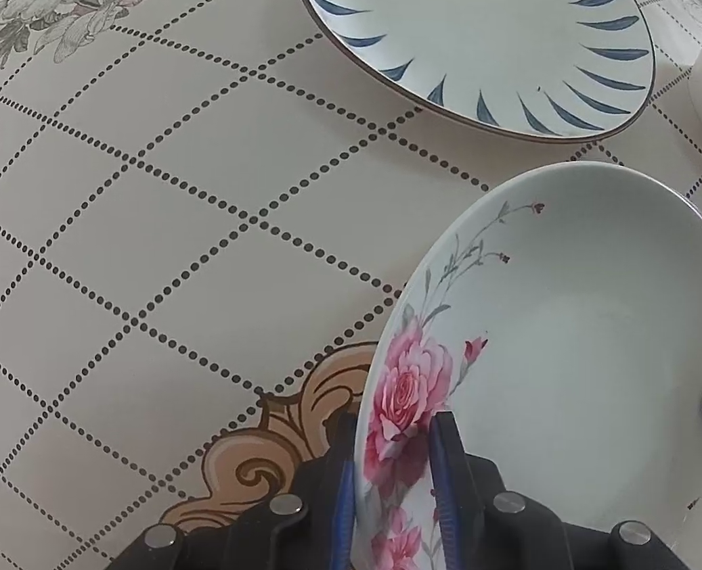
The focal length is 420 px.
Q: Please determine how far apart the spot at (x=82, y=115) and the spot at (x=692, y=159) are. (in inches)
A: Estimated: 13.0 inches.
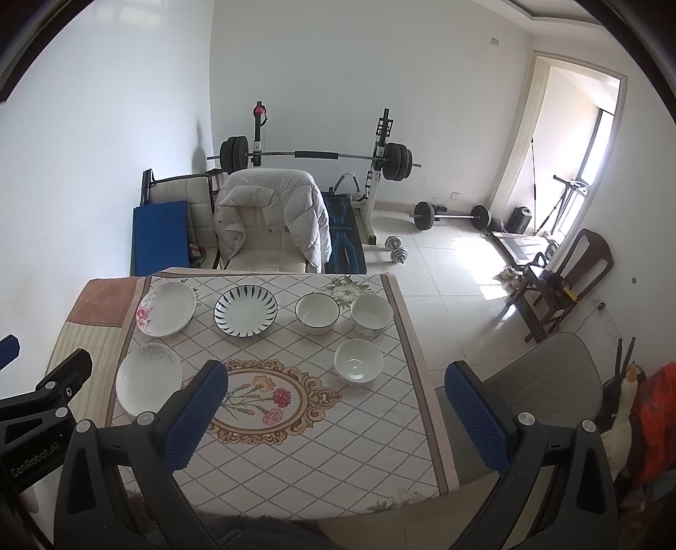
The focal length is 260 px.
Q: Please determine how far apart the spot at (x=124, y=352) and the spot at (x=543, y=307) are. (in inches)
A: Estimated: 108.3 inches.
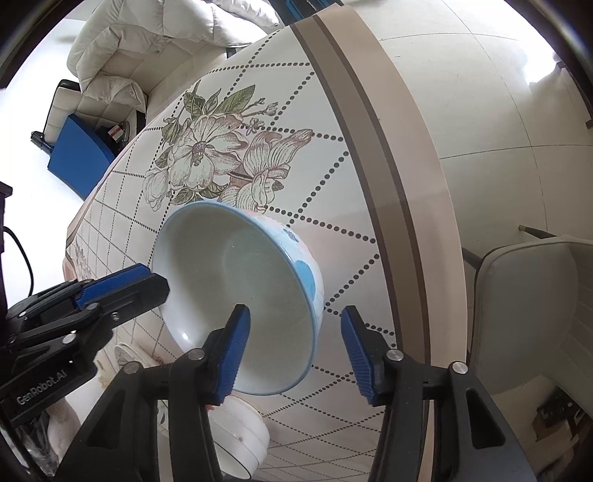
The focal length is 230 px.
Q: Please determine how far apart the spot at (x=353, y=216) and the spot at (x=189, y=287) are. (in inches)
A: Estimated: 4.8 inches.
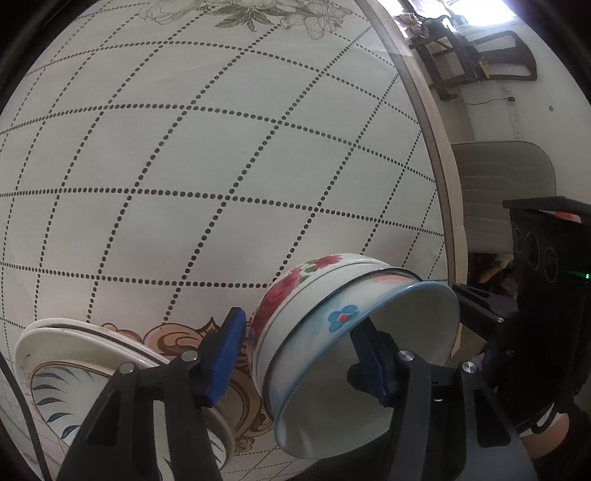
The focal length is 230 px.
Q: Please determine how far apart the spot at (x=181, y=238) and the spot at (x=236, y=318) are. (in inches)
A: Estimated: 2.5 inches.
